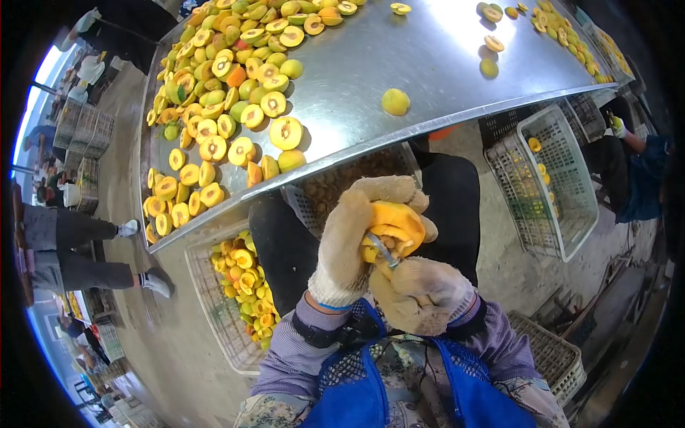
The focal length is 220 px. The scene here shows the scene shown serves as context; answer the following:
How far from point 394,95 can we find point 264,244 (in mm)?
395

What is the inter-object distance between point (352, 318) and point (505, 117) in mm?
994

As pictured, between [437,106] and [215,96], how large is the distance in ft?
1.826

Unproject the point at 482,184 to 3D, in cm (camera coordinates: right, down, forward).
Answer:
(54.6, -8.3, 75.1)

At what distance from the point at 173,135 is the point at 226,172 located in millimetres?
289

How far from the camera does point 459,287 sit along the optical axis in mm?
184

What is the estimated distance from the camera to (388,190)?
0.569 feet

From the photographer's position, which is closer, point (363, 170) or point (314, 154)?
point (314, 154)

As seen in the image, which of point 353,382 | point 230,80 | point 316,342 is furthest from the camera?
point 230,80

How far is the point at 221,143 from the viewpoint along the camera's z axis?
456 mm

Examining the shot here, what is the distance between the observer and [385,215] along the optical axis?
0.176 m

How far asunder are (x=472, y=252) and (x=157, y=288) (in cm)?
150.5

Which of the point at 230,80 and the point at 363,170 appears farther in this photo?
the point at 363,170

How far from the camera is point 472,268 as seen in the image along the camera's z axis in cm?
38.0

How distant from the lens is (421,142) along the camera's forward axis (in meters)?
0.758

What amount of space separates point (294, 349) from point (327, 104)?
46.6 cm

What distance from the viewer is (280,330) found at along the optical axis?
243mm

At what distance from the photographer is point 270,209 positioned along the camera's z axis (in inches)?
16.28

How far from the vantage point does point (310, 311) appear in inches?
8.86

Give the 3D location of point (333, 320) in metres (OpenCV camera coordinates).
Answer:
(-0.014, 0.132, 0.228)

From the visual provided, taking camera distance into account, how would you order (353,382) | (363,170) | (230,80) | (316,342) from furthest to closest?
(363,170)
(230,80)
(316,342)
(353,382)

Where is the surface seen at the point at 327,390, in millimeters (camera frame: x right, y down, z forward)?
(-19, 192, 167)
